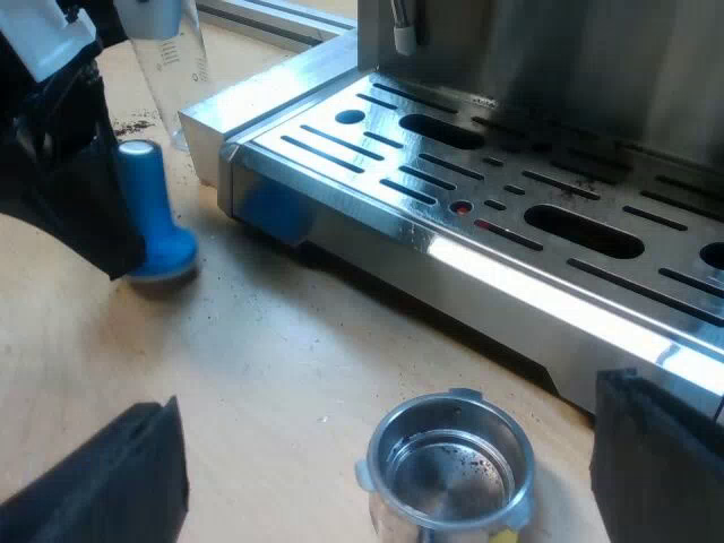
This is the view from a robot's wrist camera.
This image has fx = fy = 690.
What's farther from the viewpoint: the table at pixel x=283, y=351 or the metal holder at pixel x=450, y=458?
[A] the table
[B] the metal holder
[A] the table
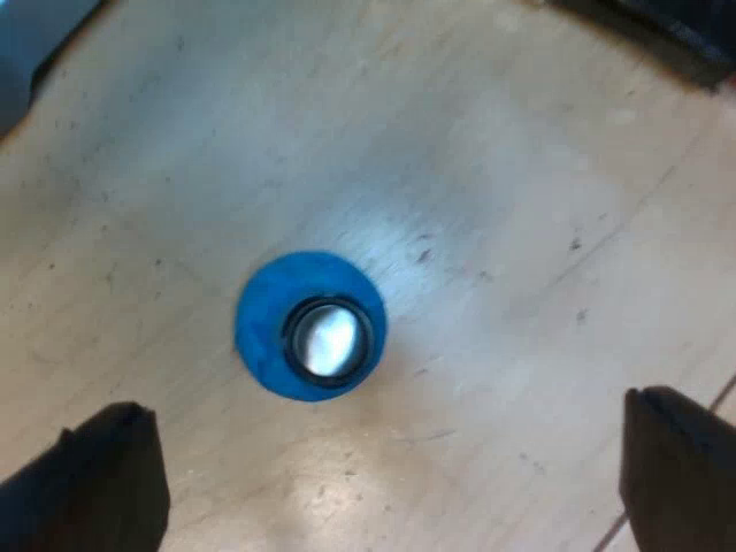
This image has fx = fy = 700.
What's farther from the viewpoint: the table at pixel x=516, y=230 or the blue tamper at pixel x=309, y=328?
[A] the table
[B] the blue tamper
[A] the table
